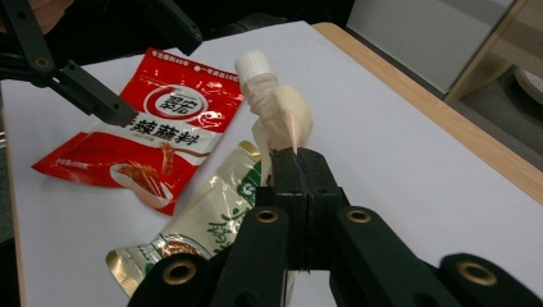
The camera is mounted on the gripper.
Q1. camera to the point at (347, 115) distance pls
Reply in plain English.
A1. Relative to the camera, the point at (347, 115) sits at a depth of 39 cm.

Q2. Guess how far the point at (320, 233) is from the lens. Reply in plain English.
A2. The distance between the lens and the point at (320, 233) is 8 cm.

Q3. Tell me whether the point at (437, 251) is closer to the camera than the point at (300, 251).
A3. Nope.

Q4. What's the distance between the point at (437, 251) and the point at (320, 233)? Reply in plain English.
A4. The point at (437, 251) and the point at (320, 233) sit about 27 cm from each other.

